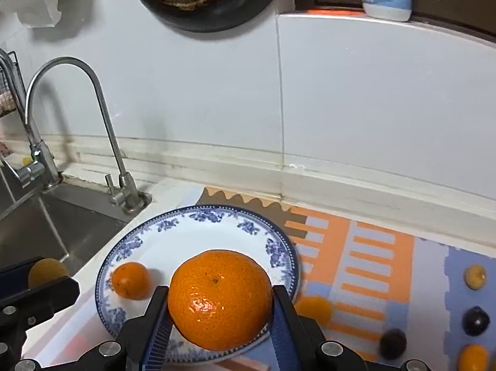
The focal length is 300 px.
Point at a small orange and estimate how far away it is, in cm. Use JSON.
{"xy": [219, 295], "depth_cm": 9.9}
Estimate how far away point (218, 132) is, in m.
0.418
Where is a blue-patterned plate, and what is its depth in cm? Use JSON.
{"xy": [177, 235], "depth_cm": 36.3}
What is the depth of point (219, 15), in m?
0.281
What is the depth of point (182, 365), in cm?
23.1
